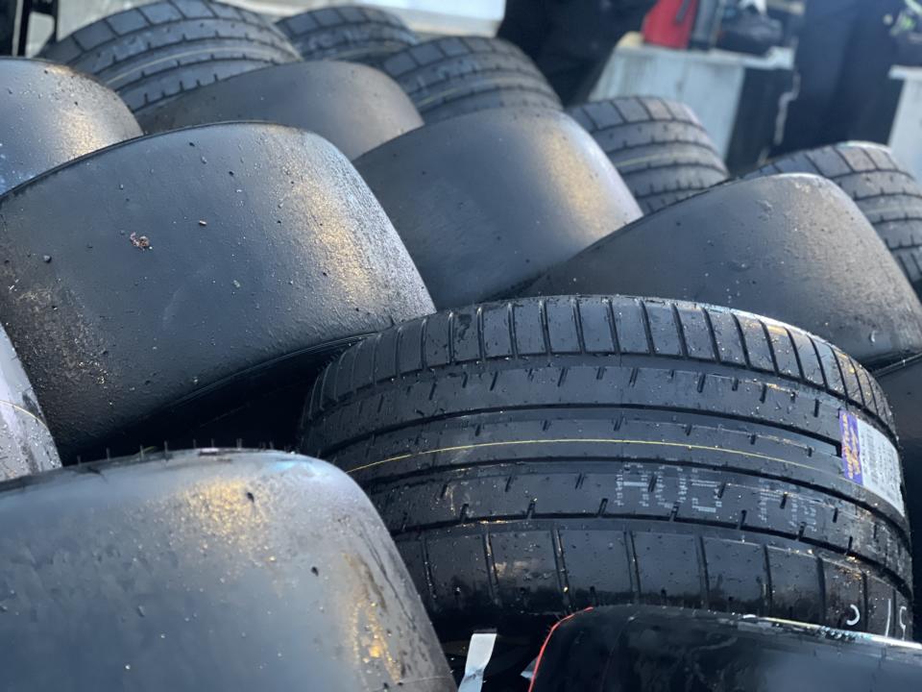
The image puts the spot at pixel <472, 248> at a depth of 2.16 meters.
In this photo, of the spot at pixel <799, 572> and the spot at pixel <46, 561>, the more distant one is the spot at pixel <799, 572>.
The white tag at <871, 459> has a depth from the camera of 1.81 meters.
The camera sees the spot at pixel <703, 458> at a depth of 1.70 meters.
The distance from the white tag at <871, 459> to the spot at pixel <799, 572> is 0.18 meters.
The actual distance between the spot at pixel <472, 248> and the spot at pixel <46, 561> is close to 0.92 meters.
